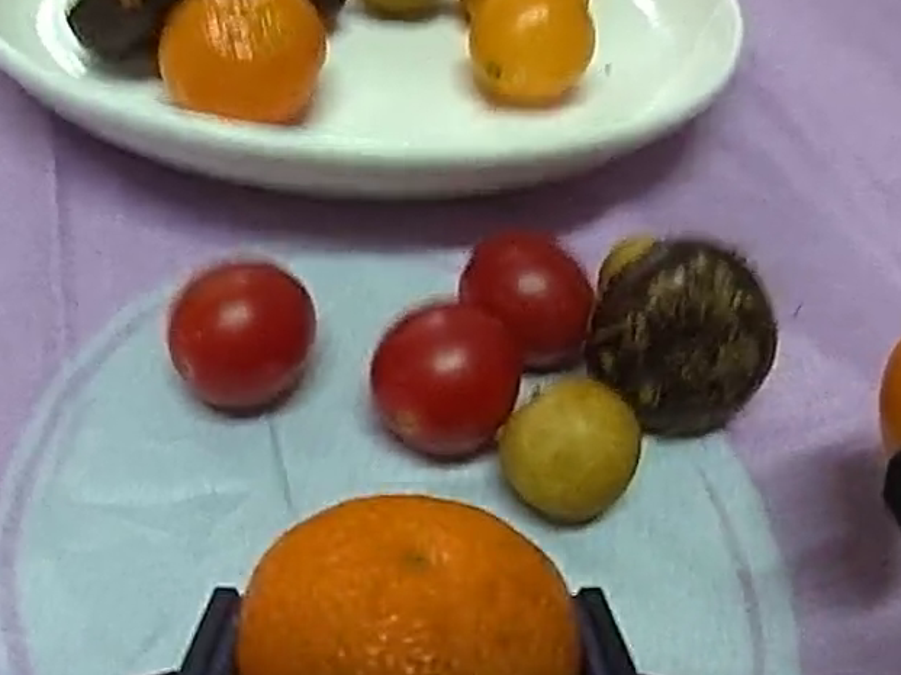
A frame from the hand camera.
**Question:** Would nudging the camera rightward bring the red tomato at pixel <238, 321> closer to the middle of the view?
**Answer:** no

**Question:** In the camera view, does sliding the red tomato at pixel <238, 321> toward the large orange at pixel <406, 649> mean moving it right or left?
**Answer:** right

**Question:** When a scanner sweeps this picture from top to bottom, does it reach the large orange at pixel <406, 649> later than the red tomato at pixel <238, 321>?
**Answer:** yes

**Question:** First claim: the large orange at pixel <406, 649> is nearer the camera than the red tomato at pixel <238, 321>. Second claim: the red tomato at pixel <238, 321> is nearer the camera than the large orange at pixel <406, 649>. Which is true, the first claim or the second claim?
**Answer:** the first claim

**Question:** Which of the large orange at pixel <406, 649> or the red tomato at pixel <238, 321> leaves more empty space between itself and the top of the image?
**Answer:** the large orange

